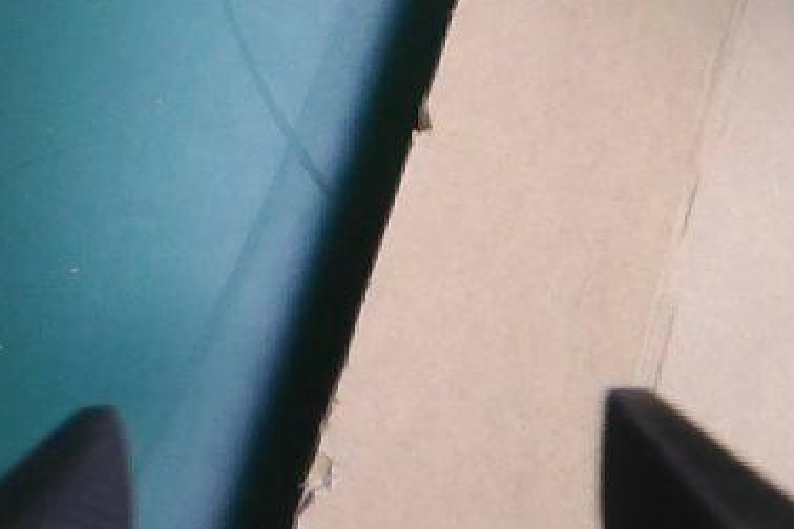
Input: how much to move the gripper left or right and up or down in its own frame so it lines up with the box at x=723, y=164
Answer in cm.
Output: 11.0 to the right; 2.8 down
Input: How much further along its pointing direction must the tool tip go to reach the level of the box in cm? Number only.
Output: 19.2
